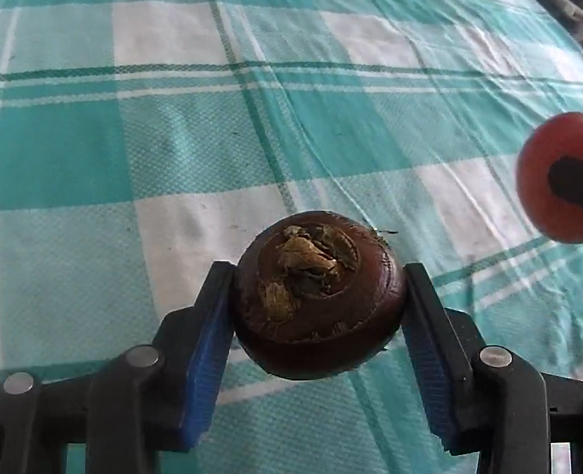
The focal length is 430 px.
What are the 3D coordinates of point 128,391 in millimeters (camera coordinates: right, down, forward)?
(-29, 29, 72)

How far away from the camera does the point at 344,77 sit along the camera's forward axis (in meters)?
0.304

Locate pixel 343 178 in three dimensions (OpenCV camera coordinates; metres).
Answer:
(0.031, -0.035, 0.255)

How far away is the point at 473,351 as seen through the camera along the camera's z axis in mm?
82

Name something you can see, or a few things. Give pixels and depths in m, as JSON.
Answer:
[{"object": "dark brown mangosteen", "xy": [319, 295], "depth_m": 0.104}, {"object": "teal checked tablecloth", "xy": [181, 91], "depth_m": 0.248}]

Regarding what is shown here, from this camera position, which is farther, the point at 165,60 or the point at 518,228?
the point at 518,228

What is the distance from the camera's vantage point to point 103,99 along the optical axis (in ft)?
0.747

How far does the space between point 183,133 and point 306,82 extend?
0.333ft

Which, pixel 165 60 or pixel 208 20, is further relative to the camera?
pixel 208 20

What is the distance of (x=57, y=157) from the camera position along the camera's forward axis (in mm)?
201

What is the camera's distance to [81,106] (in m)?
0.220

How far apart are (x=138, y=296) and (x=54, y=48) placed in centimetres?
17.5

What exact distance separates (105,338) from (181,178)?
0.092 meters

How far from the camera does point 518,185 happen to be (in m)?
0.178

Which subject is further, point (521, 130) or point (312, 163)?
point (521, 130)

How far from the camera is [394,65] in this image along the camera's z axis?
1.092 feet

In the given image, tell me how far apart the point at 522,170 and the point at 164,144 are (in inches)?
7.14

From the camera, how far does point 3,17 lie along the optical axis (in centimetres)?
23.0
